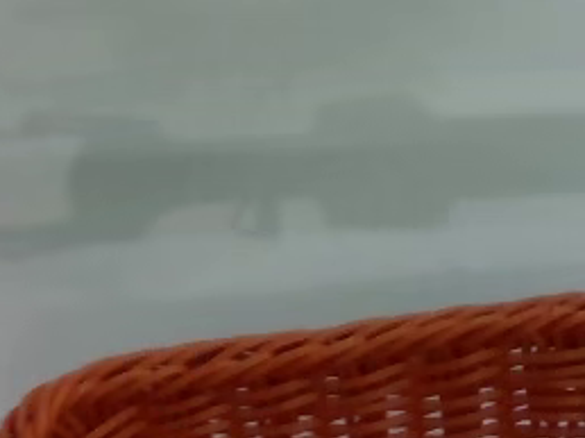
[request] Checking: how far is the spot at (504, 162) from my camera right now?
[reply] 60.6 centimetres
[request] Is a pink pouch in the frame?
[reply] no
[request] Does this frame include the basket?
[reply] yes
